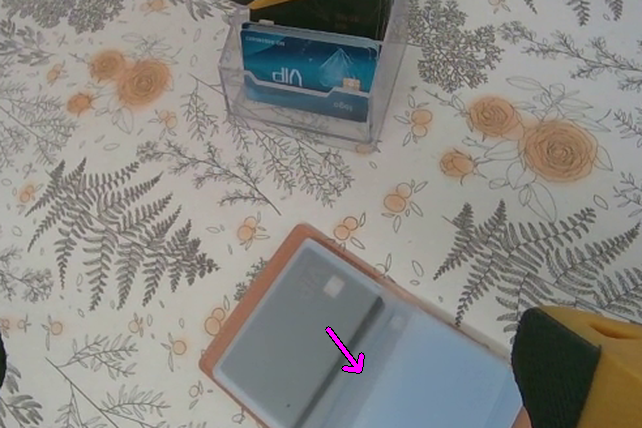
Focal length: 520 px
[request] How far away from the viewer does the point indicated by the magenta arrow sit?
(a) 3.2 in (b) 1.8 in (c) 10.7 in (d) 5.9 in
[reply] c
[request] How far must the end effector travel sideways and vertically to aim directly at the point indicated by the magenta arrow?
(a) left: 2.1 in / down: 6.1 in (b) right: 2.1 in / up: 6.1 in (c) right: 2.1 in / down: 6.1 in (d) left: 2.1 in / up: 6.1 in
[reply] c
